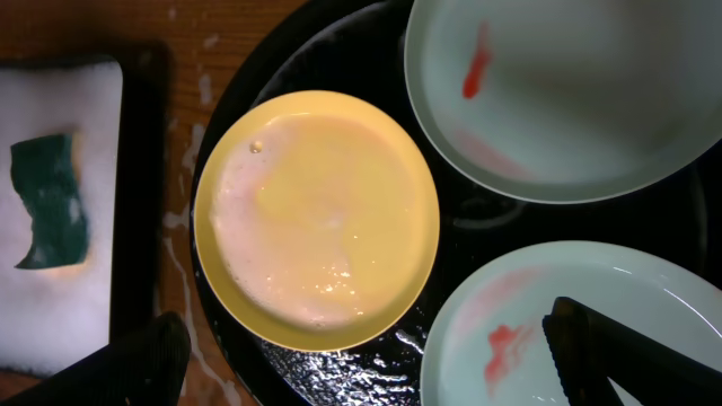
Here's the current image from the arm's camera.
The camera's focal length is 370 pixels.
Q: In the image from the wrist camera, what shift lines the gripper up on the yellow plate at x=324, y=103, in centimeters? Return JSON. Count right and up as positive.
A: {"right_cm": -2.5, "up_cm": 2.6}
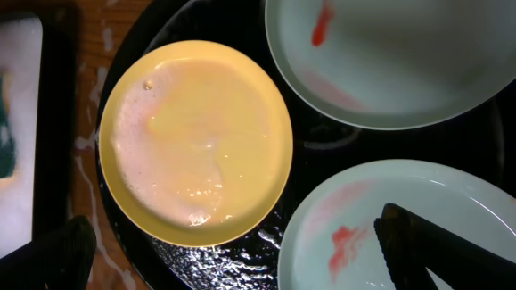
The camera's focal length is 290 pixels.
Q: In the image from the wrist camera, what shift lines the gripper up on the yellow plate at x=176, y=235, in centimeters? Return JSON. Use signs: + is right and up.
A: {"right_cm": -4.9, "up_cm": -13.0}
